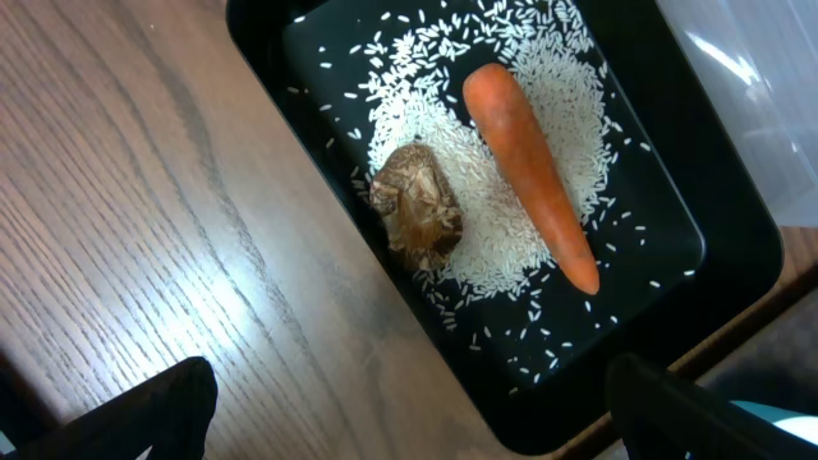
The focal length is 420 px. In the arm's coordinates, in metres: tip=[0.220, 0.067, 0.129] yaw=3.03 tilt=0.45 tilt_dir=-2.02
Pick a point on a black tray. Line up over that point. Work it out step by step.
Black tray: at (711, 237)
Spot straight below the gripper: (371, 281)
Gap right in the image: about 0.207 m
Gap up in the image: about 0.026 m
Image right, in the arm's axes = (cos(yaw), sin(yaw)) = (cos(3.03), sin(3.03)) = (-0.994, 0.111)
Image up, in the arm's axes = (-sin(yaw), cos(yaw)) = (-0.111, -0.994)
Move = gap right * image right + gap up * image up = 0.207 * (-0.994, 0.111) + 0.026 * (-0.111, -0.994) = (-0.209, -0.003) m
Target = tip + move = (0.220, 0.067) + (-0.209, -0.003) = (0.011, 0.064) m
Distance to move = sqrt((-0.209)^2 + (-0.003)^2) = 0.209 m
Lined up before moving (within 0.02 m)? 0.209 >= 0.02, so no
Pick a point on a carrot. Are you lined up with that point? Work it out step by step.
Carrot: at (499, 106)
Spot straight below the gripper: (371, 281)
Gap right in the image: about 0.061 m
Gap up in the image: about 0.092 m
Image right, in the arm's axes = (cos(yaw), sin(yaw)) = (cos(3.03), sin(3.03)) = (-0.994, 0.111)
Image up, in the arm's axes = (-sin(yaw), cos(yaw)) = (-0.111, -0.994)
Move = gap right * image right + gap up * image up = 0.061 * (-0.994, 0.111) + 0.092 * (-0.111, -0.994) = (-0.071, -0.085) m
Target = tip + move = (0.220, 0.067) + (-0.071, -0.085) = (0.149, -0.018) m
Distance to move = sqrt((-0.071)^2 + (-0.085)^2) = 0.111 m
Lined up (within 0.02 m)? 0.111 >= 0.02, so no
